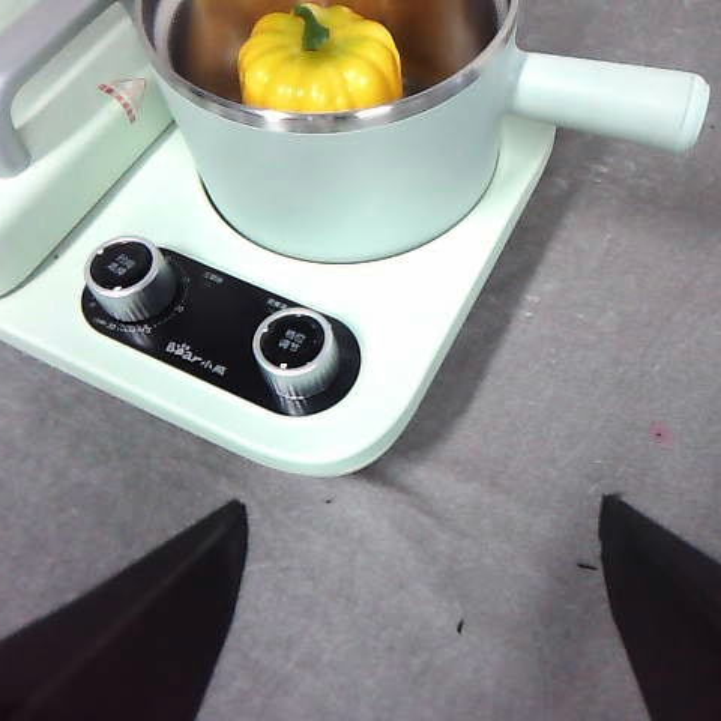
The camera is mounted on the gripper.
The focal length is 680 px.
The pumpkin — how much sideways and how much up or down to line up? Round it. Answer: Left 5cm, then up 9cm
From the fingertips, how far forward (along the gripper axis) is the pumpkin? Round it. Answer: 24cm
